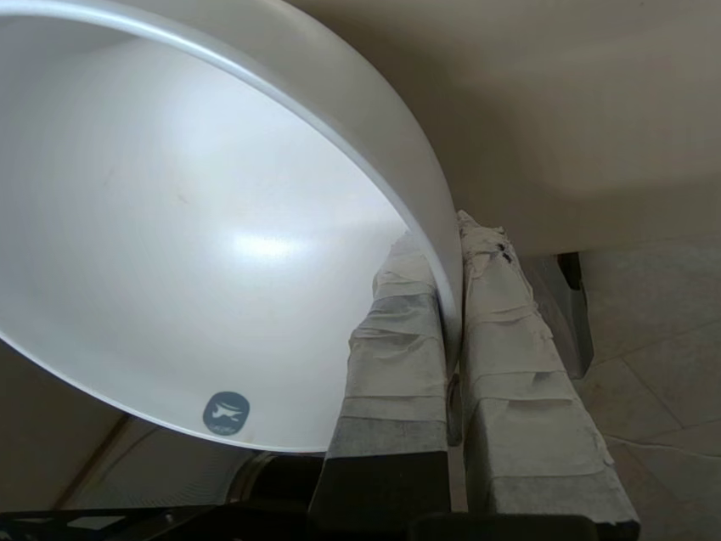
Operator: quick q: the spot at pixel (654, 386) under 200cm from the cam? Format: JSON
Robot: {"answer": true}
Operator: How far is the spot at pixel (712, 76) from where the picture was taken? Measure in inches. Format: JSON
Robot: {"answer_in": 4.6}
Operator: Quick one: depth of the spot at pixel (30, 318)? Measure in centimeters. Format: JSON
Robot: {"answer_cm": 14.4}
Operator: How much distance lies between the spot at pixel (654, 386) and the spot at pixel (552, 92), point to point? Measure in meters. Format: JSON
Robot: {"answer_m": 1.480}
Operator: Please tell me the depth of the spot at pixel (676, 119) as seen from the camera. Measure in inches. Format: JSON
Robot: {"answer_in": 4.9}
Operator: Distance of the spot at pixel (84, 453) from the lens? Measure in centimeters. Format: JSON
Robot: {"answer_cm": 121.2}
